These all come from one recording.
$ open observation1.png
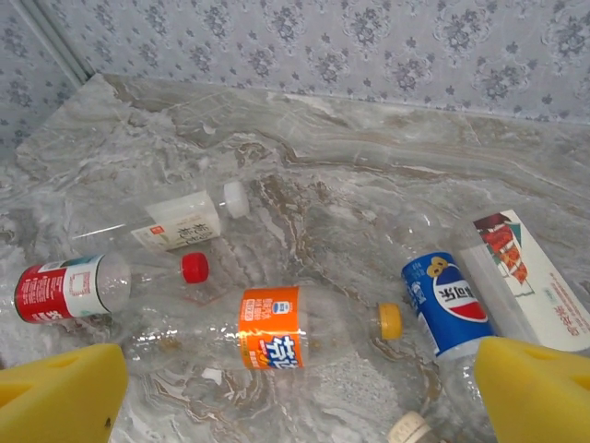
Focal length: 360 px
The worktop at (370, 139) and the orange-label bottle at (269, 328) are 0.302 m apart.
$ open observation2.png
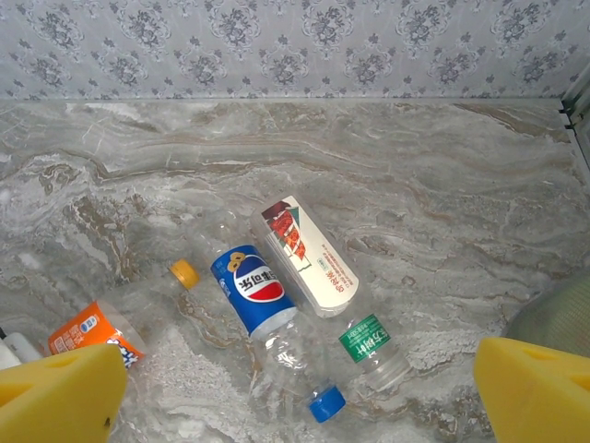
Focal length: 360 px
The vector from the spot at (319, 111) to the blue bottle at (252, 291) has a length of 0.295 m.
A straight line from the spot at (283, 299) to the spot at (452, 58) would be 0.392 m long.
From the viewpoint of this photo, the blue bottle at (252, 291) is 0.326 m away.
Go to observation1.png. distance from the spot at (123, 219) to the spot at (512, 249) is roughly 0.447 m
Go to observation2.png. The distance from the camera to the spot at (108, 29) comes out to 0.455 m.
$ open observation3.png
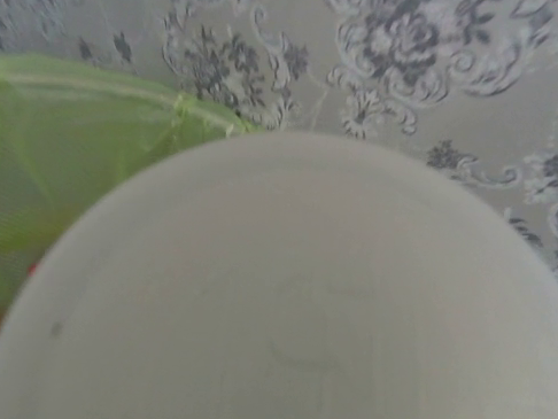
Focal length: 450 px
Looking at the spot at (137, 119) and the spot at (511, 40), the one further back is the spot at (137, 119).
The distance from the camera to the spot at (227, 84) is 0.182 m.
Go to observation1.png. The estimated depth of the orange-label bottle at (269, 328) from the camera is 0.287 m.
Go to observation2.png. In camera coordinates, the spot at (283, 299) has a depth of 0.332 m.
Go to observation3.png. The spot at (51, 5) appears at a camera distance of 0.217 m.
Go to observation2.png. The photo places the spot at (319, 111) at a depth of 0.509 m.
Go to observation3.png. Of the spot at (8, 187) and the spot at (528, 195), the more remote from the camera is the spot at (8, 187).
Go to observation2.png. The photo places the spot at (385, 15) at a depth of 0.429 m.
